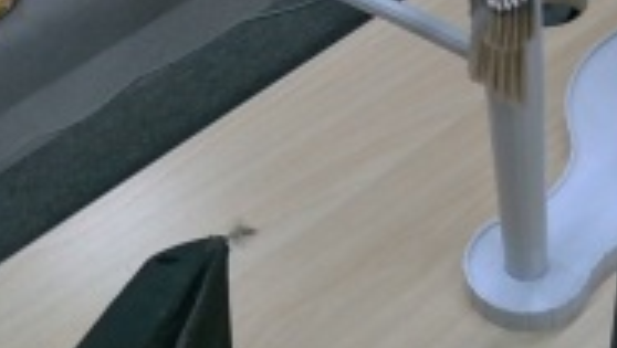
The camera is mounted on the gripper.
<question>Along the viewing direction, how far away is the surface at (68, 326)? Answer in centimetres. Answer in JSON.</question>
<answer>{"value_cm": 38.8}</answer>
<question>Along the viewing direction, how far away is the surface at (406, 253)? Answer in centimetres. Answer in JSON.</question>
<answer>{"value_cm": 36.0}</answer>
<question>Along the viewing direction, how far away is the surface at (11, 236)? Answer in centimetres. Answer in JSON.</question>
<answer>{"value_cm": 132.2}</answer>
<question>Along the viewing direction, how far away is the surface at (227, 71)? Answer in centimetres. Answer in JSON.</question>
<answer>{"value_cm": 147.7}</answer>
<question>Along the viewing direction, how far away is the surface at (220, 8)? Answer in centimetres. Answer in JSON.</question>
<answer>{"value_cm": 162.6}</answer>
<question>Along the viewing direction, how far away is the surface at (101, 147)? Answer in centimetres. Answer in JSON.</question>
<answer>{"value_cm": 142.2}</answer>
